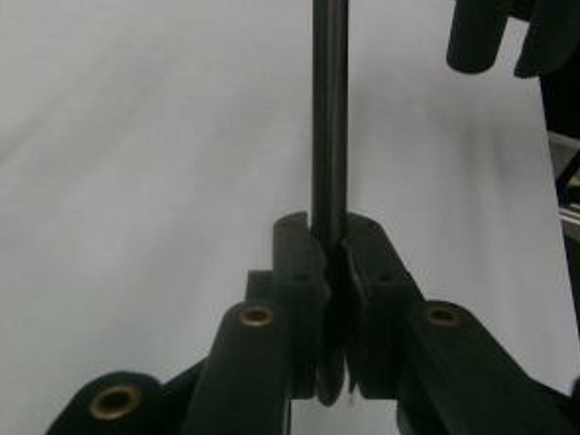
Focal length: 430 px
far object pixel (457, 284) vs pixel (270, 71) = pixel (270, 71)
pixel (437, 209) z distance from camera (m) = 0.24
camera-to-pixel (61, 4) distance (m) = 0.30
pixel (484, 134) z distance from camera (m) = 0.30
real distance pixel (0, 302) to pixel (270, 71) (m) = 0.21
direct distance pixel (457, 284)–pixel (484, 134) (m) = 0.14
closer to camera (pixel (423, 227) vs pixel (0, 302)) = pixel (0, 302)
